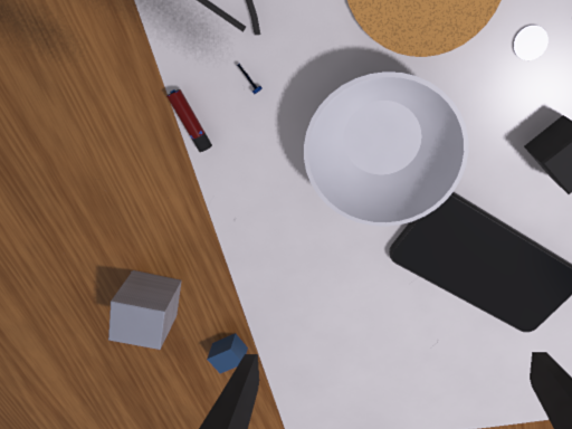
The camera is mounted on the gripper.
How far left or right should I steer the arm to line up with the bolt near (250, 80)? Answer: It's 7.9 cm to the left.
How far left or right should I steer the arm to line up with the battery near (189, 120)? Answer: It's 12.2 cm to the left.
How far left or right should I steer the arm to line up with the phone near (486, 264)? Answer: It's 9.8 cm to the right.
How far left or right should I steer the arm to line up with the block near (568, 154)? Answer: It's 13.1 cm to the right.
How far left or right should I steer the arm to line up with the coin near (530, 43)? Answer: It's 10.6 cm to the right.
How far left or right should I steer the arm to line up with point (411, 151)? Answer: It's 3.2 cm to the right.
